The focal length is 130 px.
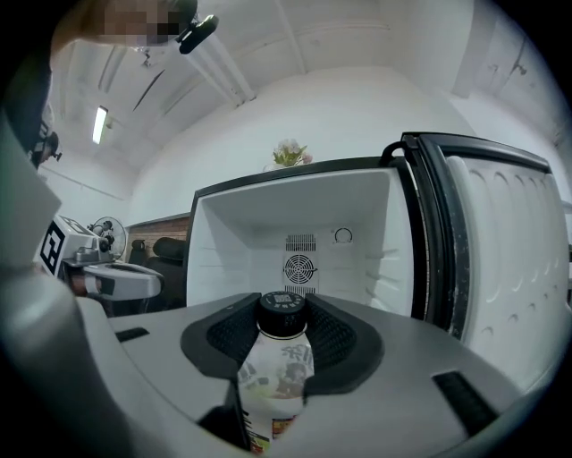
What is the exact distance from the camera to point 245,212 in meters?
0.318

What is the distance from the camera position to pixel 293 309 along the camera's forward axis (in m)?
0.084

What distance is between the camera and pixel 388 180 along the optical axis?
159 millimetres

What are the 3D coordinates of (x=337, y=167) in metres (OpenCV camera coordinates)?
(0.075, -0.087, 0.181)

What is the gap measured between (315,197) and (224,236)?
9.89 inches

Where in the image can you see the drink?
[275,371]

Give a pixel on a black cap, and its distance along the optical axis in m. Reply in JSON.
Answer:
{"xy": [281, 316], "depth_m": 0.082}

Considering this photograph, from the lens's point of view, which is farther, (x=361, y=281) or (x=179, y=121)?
(x=179, y=121)

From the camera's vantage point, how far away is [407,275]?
12.4 centimetres

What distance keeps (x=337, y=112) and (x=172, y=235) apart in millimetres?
2036

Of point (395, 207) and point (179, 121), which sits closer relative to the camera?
point (395, 207)

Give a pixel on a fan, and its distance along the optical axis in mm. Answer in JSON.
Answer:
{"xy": [299, 267], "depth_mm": 368}

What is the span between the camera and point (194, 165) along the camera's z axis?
4.065ft

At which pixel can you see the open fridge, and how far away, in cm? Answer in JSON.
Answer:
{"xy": [232, 260], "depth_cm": 36.3}

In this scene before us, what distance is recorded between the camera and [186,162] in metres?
1.347

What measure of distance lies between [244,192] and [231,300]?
0.639 feet

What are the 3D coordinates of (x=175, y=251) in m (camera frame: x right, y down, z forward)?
(-0.760, 0.172, 0.766)

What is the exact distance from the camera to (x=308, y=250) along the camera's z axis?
379mm

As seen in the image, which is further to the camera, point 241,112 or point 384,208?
point 241,112

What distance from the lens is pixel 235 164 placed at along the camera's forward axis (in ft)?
3.254

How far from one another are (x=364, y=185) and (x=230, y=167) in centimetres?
109.0
